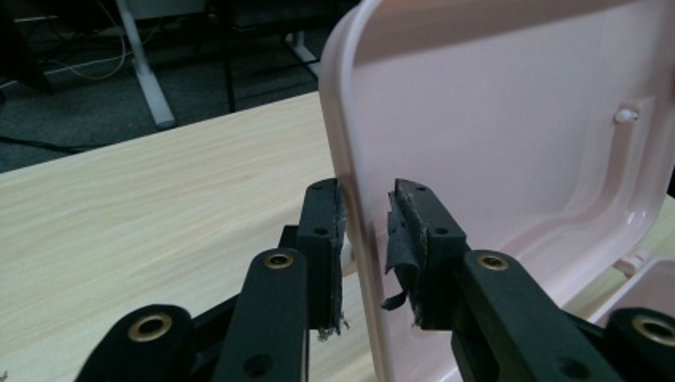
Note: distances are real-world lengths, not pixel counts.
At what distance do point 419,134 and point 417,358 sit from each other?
102 millimetres

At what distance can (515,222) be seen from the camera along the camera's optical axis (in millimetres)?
202

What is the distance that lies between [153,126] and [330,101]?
4.722 feet

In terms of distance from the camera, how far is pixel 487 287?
0.205 ft

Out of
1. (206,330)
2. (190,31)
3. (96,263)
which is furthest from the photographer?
(190,31)

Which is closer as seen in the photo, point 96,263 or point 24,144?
point 96,263

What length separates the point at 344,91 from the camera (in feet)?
0.30

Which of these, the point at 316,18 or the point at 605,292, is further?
the point at 316,18

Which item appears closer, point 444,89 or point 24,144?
point 444,89

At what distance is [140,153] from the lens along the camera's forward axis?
15.36 inches

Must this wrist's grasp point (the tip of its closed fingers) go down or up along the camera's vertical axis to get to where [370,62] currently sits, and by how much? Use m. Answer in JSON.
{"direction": "up", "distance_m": 0.050}

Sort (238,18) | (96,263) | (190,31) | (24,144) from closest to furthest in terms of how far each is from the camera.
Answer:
(96,263) < (238,18) < (24,144) < (190,31)

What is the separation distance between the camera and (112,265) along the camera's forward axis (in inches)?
11.81

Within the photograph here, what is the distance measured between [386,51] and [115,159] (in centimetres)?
37.0

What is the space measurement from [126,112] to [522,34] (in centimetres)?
153.5

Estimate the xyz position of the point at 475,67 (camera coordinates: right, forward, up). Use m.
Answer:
(0.061, 0.154, 0.055)

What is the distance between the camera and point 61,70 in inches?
58.61

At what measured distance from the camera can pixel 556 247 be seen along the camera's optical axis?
0.718ft

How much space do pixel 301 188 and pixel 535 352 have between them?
34.2 cm

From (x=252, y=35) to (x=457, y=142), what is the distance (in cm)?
112.2

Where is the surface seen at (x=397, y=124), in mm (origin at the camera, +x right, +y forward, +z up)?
(23, 132, 25)

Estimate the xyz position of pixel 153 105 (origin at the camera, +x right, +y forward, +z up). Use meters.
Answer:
(-0.726, 1.358, 0.337)

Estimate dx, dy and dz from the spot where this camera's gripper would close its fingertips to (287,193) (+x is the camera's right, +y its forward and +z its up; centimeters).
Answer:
(-6.4, 26.2, 0.5)

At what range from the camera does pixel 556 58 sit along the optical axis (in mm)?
181

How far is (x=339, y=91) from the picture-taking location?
9.2cm

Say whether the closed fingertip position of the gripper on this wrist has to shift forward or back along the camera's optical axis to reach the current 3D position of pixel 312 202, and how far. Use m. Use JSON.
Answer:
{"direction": "back", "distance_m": 0.020}

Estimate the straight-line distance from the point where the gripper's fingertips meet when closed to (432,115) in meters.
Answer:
0.06
